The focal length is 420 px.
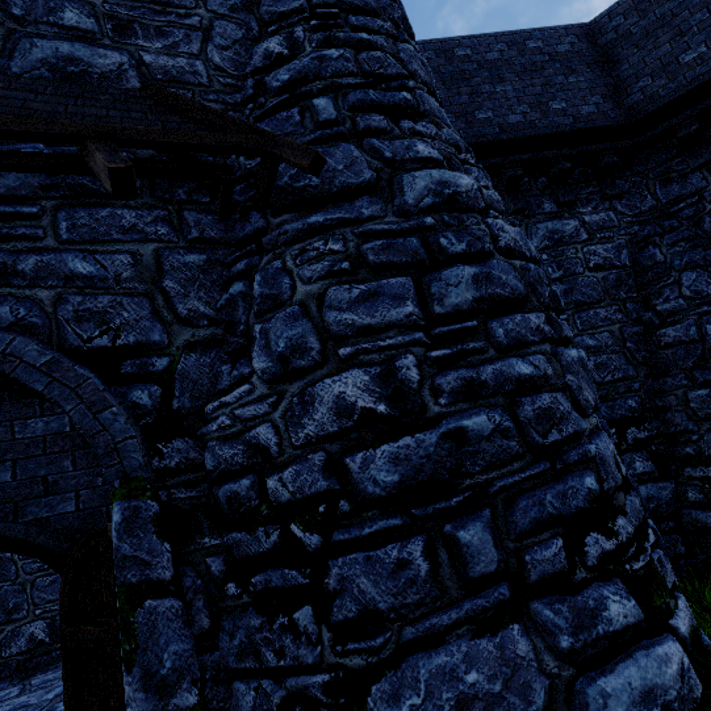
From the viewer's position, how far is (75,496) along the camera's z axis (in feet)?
12.6

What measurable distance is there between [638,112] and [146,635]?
36.2 ft

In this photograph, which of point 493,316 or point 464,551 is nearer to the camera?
point 464,551

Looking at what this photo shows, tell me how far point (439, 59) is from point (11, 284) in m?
8.51

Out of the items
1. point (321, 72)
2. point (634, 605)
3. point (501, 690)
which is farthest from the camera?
point (321, 72)

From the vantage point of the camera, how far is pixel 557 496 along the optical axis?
10.3ft

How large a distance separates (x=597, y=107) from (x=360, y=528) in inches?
373

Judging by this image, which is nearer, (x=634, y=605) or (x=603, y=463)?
(x=634, y=605)

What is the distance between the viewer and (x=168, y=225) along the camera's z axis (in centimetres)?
391

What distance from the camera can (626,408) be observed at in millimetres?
7369

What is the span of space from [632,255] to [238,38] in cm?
760

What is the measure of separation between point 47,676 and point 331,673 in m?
8.92

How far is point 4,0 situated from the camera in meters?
4.04

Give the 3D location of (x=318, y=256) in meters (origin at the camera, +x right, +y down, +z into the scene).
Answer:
(-0.31, -0.81, 3.51)

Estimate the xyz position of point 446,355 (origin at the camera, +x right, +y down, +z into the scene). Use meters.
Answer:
(0.69, 0.01, 3.25)

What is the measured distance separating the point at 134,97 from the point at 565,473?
4.87m

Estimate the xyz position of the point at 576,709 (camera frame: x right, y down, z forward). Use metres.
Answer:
(1.41, 2.26, 2.64)

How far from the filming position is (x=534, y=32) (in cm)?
882

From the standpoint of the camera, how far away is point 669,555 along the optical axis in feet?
22.2

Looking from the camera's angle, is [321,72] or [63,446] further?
[321,72]

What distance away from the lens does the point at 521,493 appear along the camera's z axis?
10.2 ft

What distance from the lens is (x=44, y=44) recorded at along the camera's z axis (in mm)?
4042

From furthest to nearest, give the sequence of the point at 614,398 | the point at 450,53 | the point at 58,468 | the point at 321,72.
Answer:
the point at 450,53 > the point at 614,398 > the point at 321,72 > the point at 58,468
